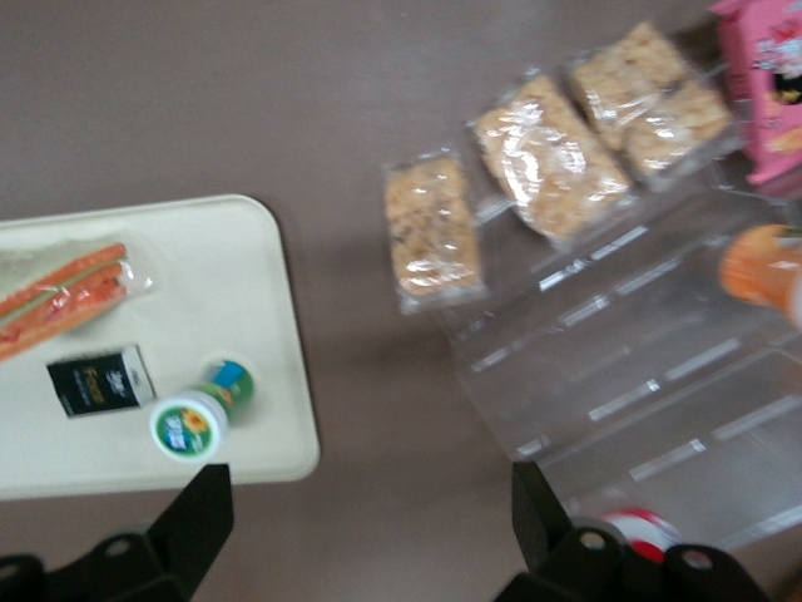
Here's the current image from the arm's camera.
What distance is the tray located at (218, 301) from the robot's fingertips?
Roughly 31.3 cm.
